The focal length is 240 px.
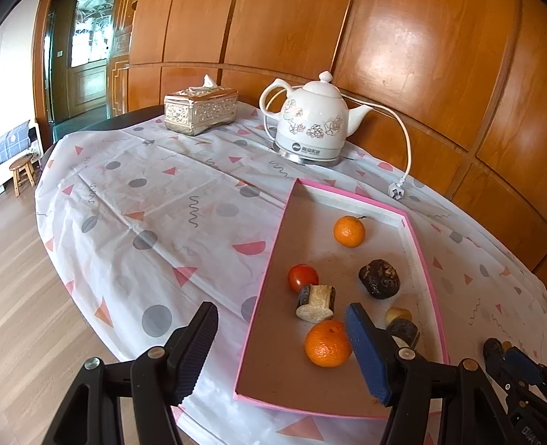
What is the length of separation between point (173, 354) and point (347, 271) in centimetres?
21.9

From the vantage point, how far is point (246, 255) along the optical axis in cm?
25.0

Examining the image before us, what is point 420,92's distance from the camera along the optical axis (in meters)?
0.390

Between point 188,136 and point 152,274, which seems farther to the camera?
point 188,136

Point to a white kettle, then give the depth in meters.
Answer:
[313,120], 0.410 meters

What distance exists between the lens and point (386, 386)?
5.7cm

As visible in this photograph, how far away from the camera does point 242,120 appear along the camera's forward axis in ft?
2.007

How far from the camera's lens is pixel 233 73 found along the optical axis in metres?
0.632

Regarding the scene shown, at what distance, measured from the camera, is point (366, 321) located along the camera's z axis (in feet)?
0.295

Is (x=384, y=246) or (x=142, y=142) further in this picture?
(x=142, y=142)

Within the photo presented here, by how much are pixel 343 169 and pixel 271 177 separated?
0.578 ft

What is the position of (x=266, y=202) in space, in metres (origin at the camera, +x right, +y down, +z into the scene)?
(-0.010, -0.029, 0.334)

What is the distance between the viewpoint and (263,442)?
0.115 metres

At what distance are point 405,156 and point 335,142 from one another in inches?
7.65

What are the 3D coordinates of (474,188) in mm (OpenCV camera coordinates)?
(475, -94, 402)

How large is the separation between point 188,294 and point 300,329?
4.15 inches

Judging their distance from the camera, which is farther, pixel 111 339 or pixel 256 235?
pixel 256 235

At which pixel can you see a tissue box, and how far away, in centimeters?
(200, 110), 48.3 centimeters

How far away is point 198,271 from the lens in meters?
0.220
